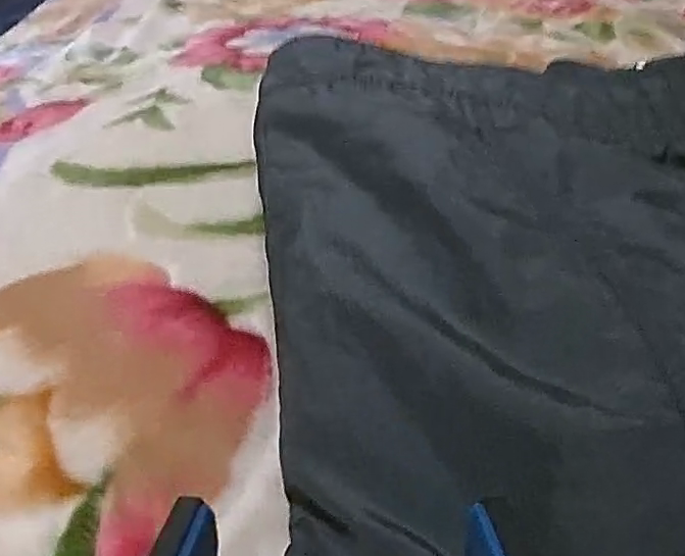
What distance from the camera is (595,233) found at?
19.6cm

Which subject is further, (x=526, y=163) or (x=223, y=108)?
(x=223, y=108)

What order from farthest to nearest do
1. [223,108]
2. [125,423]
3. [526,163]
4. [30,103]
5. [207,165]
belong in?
[30,103], [223,108], [207,165], [526,163], [125,423]

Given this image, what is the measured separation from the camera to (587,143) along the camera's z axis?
267 millimetres

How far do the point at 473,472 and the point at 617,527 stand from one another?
1.42 inches

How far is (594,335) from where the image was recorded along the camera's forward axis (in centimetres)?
15.3

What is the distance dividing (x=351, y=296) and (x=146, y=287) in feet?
0.36

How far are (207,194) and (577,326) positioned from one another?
20.8cm

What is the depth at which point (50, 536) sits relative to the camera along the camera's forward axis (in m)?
0.16

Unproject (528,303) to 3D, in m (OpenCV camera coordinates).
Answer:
(0.050, 0.006, 0.165)

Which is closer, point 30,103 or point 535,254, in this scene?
point 535,254

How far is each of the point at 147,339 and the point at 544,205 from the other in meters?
0.15

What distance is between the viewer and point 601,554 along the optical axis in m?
0.11

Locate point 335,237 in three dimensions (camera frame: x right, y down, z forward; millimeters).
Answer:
(-2, -13, 200)

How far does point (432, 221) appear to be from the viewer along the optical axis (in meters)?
0.20

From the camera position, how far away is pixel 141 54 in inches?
21.19

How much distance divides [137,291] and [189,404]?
6.9 centimetres

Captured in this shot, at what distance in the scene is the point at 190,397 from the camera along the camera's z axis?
7.89 inches

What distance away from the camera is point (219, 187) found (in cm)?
31.6

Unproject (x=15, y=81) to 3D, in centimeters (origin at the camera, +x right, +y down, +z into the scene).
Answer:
(-31.0, -19.7, 52.4)

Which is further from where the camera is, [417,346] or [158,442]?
[158,442]

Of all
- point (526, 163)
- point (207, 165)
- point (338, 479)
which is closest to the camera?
point (338, 479)

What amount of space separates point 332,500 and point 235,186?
0.21 metres
